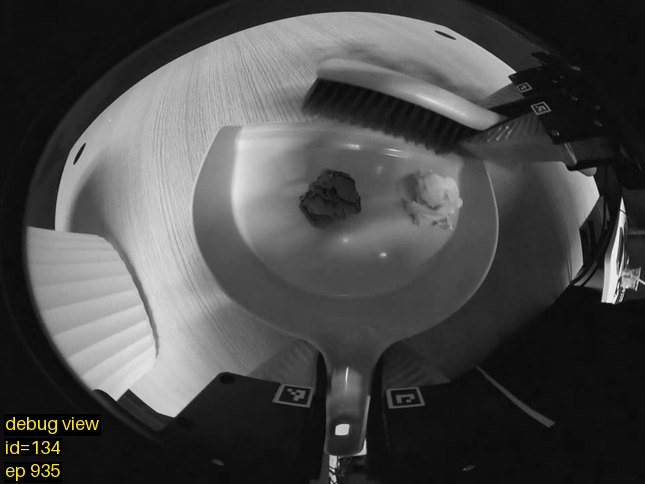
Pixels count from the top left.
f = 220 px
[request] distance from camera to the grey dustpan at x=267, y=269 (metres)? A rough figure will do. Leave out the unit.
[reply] 0.15
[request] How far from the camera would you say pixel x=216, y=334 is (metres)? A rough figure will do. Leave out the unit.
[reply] 0.15
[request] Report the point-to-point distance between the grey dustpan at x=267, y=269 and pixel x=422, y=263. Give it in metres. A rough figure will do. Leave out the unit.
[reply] 0.12
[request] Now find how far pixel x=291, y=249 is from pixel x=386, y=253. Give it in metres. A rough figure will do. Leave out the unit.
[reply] 0.07
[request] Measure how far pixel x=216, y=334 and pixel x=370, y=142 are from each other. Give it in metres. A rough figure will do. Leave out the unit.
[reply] 0.22
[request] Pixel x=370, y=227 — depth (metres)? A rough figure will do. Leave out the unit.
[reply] 0.15
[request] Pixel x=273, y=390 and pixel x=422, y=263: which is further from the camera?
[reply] pixel x=422, y=263
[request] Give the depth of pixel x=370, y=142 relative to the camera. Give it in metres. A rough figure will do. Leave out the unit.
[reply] 0.15
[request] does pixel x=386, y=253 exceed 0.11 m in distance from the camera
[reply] Yes
